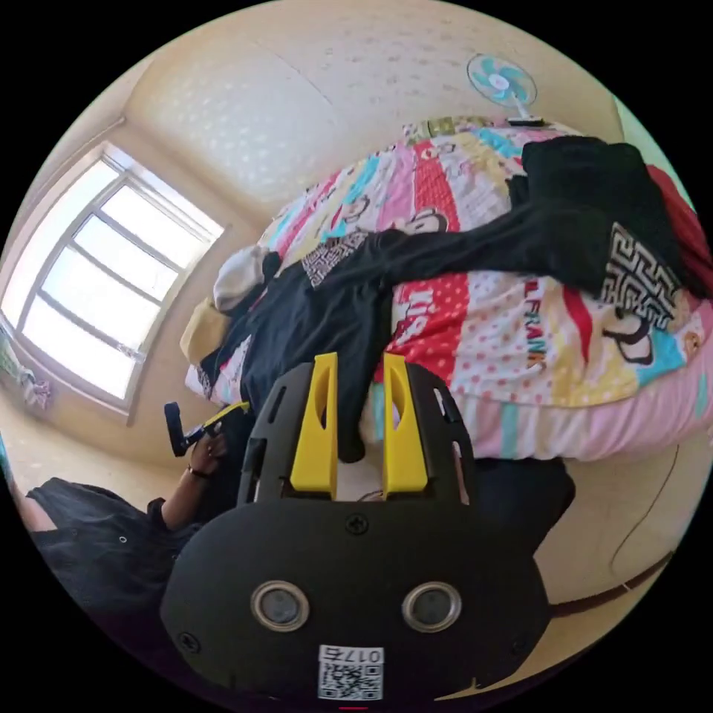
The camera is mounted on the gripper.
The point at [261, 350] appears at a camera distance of 60 cm.
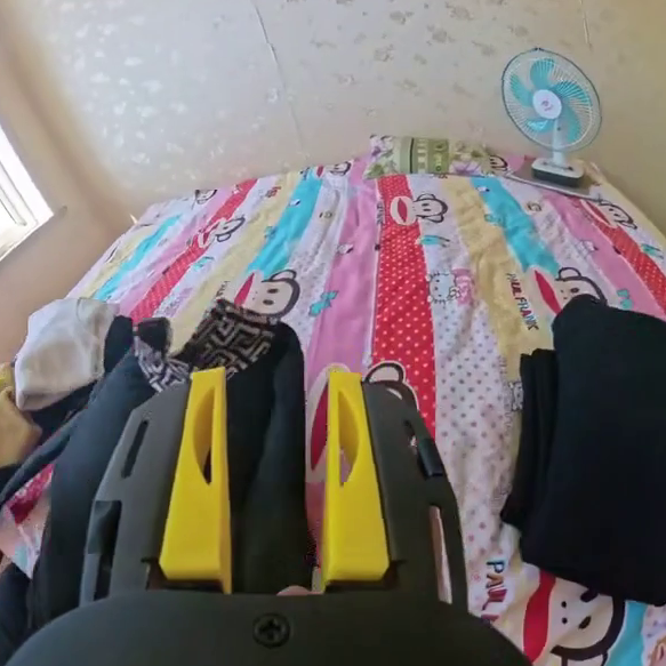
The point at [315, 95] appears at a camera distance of 143 cm.
